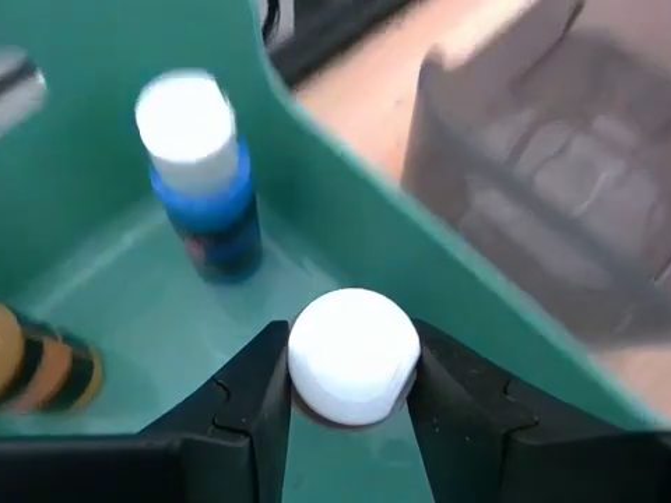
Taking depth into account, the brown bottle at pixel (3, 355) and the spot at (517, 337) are 0.16 m apart.
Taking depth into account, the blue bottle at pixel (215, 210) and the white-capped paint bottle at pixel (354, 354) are 0.08 m apart.
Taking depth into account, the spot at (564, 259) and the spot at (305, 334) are 0.11 m apart.
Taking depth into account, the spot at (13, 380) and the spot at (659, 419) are 0.19 m apart.
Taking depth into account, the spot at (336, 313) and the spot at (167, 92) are 0.08 m apart.
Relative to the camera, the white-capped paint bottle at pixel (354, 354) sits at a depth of 0.09 m.
